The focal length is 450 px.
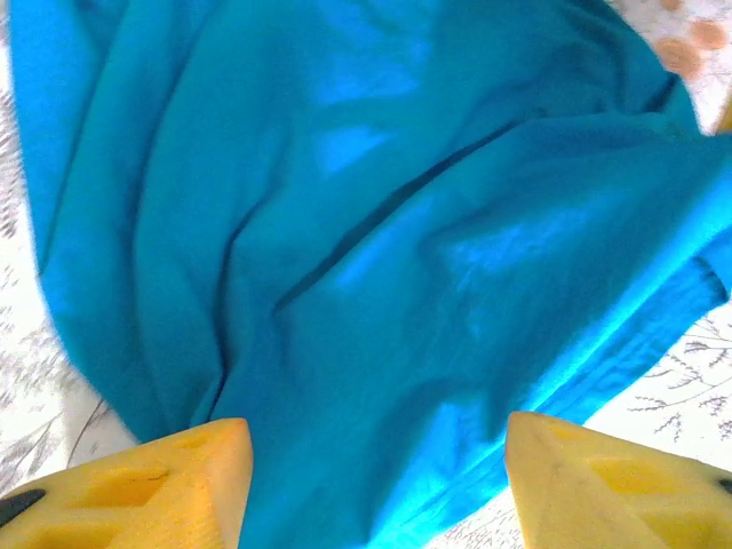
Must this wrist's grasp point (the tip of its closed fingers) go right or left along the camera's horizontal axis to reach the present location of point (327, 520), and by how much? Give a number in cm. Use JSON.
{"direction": "left", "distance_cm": 1.9}

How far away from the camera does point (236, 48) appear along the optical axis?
0.233 meters

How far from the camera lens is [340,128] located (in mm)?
256

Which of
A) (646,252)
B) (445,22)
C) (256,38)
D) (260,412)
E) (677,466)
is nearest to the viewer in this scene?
(677,466)

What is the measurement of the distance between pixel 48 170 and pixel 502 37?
0.920 ft

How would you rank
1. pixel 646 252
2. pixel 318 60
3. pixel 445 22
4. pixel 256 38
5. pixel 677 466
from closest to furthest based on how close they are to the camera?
pixel 677 466, pixel 646 252, pixel 256 38, pixel 318 60, pixel 445 22

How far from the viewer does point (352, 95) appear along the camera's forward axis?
0.863 ft

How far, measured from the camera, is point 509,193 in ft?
0.754

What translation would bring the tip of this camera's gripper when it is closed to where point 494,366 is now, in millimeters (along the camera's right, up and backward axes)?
(50, -4, -92)

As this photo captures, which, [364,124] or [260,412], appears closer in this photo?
[260,412]

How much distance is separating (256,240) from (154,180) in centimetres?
5.6

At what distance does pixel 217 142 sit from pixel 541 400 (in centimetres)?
19.6

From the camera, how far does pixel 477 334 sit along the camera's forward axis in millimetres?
195

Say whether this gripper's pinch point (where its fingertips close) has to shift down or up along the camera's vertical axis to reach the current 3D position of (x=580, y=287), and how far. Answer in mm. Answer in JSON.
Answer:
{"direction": "up", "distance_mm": 30}

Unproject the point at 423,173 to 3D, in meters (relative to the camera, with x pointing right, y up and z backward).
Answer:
(0.031, 0.058, -0.254)

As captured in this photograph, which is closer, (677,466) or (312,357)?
(677,466)

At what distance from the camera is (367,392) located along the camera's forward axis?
0.206m

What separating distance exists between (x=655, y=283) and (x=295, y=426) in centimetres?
15.4

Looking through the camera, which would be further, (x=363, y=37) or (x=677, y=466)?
(x=363, y=37)

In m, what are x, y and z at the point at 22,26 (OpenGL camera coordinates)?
(-0.188, 0.134, -0.239)

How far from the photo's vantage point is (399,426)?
0.634 ft

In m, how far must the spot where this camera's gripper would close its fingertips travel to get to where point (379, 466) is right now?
0.105

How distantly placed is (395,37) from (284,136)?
0.327 feet

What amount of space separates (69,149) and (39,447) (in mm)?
150

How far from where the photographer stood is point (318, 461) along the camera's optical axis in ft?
0.635

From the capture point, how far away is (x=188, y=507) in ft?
0.215

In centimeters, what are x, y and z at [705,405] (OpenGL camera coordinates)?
(18.9, -7.3, -24.9)
